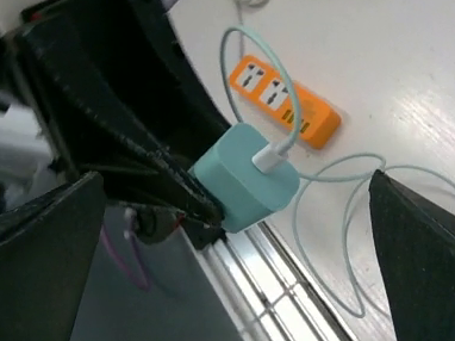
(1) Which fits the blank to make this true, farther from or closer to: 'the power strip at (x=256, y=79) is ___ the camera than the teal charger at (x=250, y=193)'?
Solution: farther from
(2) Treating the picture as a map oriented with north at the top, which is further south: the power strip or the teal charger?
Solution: the teal charger
